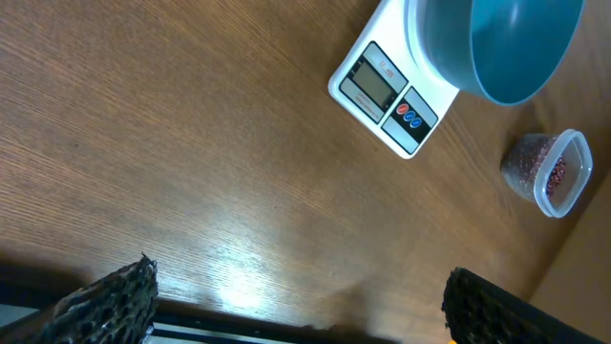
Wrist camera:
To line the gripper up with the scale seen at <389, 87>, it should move 8.5 cm to the right and 1.1 cm up.
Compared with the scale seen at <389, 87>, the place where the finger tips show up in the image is lower.
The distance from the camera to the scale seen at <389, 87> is 31.9 cm.
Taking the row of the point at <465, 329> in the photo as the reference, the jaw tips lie above it.
